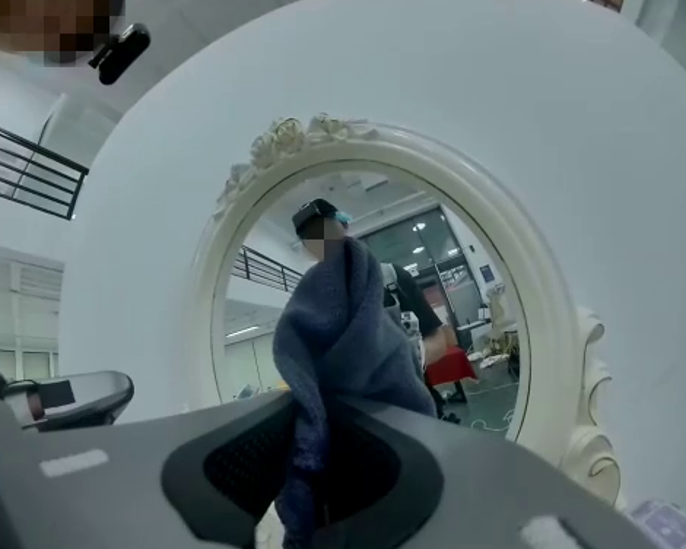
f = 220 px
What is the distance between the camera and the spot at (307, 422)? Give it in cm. 8.4 cm.
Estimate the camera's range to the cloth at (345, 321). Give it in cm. 10.0 cm.
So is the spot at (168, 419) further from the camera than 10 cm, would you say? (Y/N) N.
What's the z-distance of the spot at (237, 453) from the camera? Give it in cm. 5.5 cm.
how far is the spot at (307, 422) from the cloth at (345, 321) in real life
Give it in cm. 4.8 cm.
